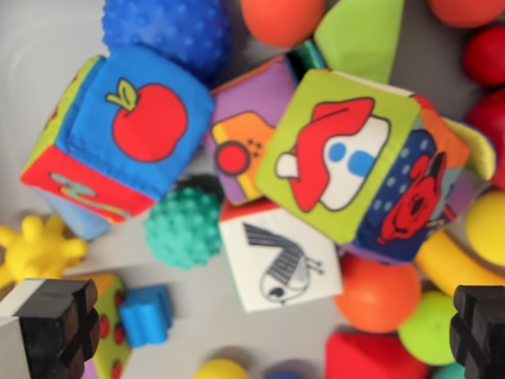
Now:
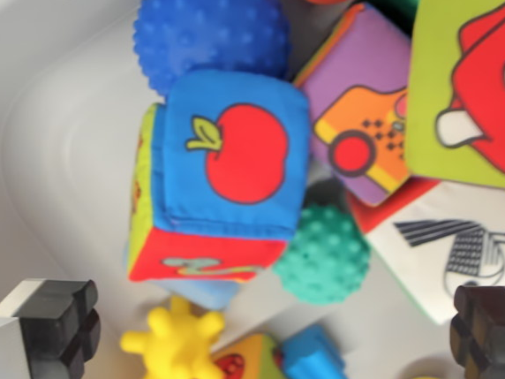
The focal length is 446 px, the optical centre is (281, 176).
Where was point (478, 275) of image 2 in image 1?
[286, 284]
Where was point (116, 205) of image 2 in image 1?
[37, 119]
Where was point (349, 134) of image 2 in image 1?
[235, 144]
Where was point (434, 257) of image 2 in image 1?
[261, 259]
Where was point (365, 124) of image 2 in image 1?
[249, 141]
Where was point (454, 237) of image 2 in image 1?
[280, 250]
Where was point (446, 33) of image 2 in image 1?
[309, 103]
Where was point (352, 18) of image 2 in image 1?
[270, 64]
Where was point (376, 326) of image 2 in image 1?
[210, 305]
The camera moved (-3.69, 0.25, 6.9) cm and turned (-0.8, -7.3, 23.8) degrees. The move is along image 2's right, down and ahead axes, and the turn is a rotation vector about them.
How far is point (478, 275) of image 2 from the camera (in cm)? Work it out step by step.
Match in image 1: (286, 284)
Lens distortion: small
With the camera's turn undone = (286, 284) rotated by (0.8, 7.3, -23.8) degrees = (384, 256)
Shift in x = 384 − 478 = -94 px
Pixels from centre = 384 − 281 = 103 px
Depth = (focal length × move right − pixels from centre × move ahead) ÷ shift = (446 × (-3.69) − 103 × 6.9) ÷ (-94) = (-1645.74 − 710.7) ÷ (-94) = -2356.44 ÷ (-94) = 25.1 cm
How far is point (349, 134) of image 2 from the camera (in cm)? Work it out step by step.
Match in image 1: (235, 144)
Lens distortion: small
With the camera's turn undone = (235, 144) rotated by (0.8, 7.3, -23.8) degrees = (280, 148)
Shift in x = 280 − 349 = -69 px
Pixels from centre = 280 − 281 = -1 px
Depth = (focal length × move right − pixels from centre × move ahead) ÷ shift = (446 × (-3.69) − (-1) × 6.9) ÷ (-69) = (-1645.74 − (-6.9)) ÷ (-69) = -1638.84 ÷ (-69) = 23.8 cm
